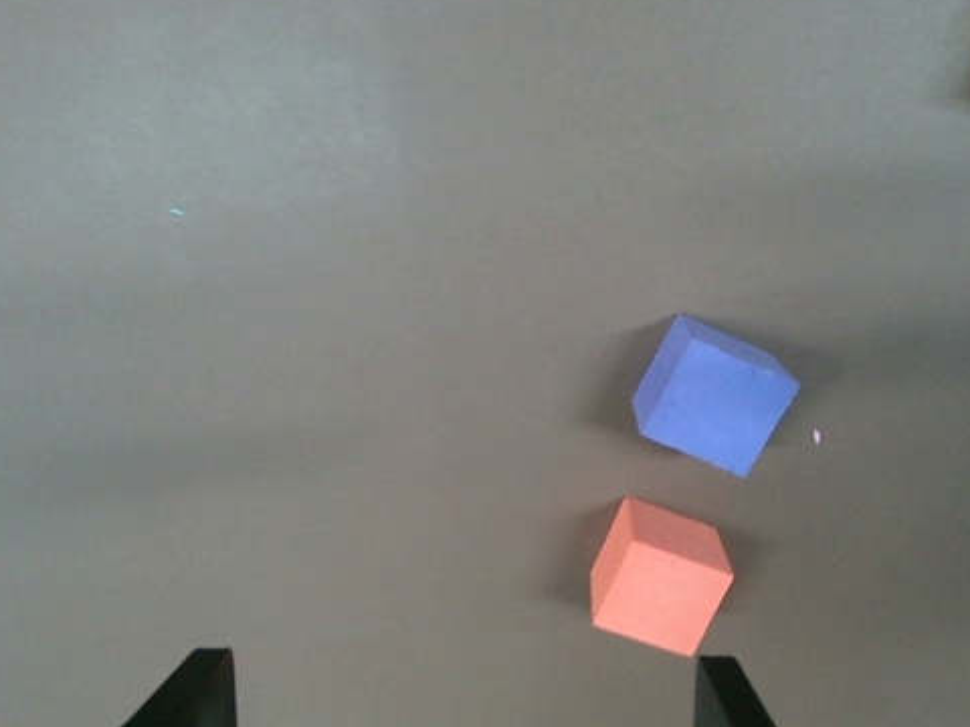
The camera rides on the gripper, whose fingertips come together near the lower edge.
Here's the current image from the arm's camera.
How far forward of the tool tip is the orange block located at [663, 572], along the tool axis?
a) 27.7 cm
b) 7.7 cm
c) 14.6 cm
d) 4.1 cm
a
quick check: the orange block located at [663, 572] left or right of the tool tip
a) left
b) right
b
What's the distance between the gripper's fingertips and the light blue block located at [714, 394]?
a) 15.3 cm
b) 27.5 cm
b
